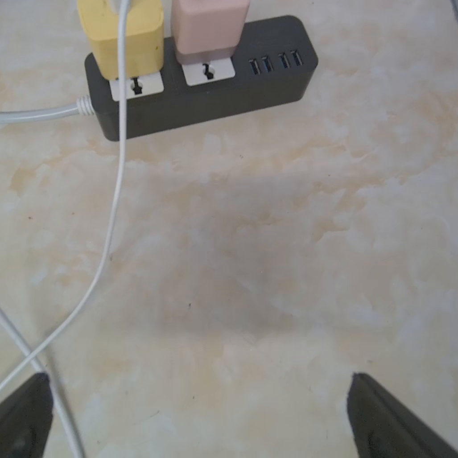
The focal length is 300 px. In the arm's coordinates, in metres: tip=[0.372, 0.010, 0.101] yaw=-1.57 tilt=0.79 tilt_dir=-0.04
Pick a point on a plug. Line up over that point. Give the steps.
Plug: pixel (208, 18)
Spot straight below the gripper: (197, 347)
Offset right in the picture ≈ 0.001 m
Offset up in the picture ≈ 0.154 m
Picture right, in the arm's axes = (cos(yaw), sin(yaw)) = (cos(-1.57), sin(-1.57)) = (0.001, -1.000)
Picture up, in the arm's axes = (-sin(yaw), cos(yaw)) = (1.000, 0.001)
Move = offset right × picture right + offset up × picture up = 0.001 × (0.001, -1.000) + 0.154 × (1.000, 0.001) = (0.154, -0.001) m
Target = tip + move = (0.372, 0.010) + (0.154, -0.001) = (0.526, 0.009) m
Distance to move = √(0.154² + (-0.001)²) = 0.154 m
Lined up already (within 0.02 m)? 0.154 ≥ 0.02, so no
